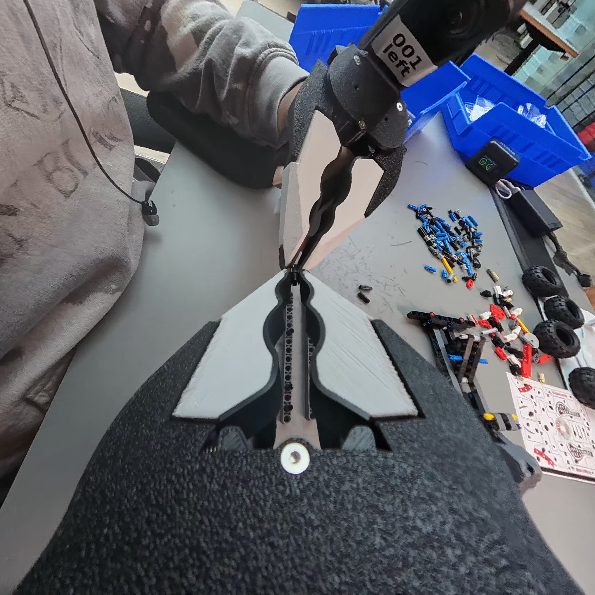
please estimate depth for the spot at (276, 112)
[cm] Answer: 23.5 cm
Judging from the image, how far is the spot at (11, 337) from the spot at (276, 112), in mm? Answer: 261 mm
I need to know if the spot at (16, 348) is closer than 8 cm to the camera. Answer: no
